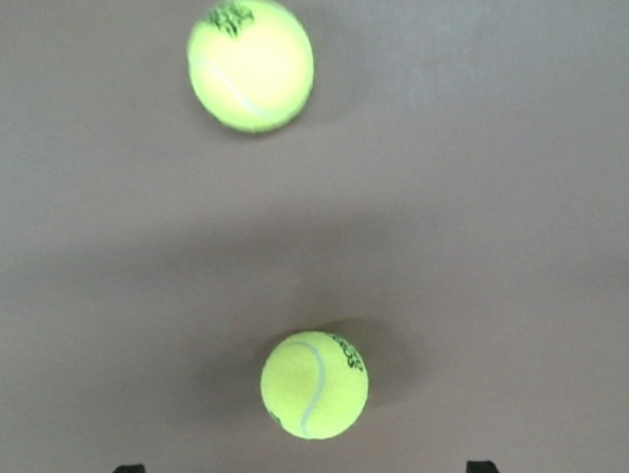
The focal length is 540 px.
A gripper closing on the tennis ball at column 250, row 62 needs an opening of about 2.6 inches.
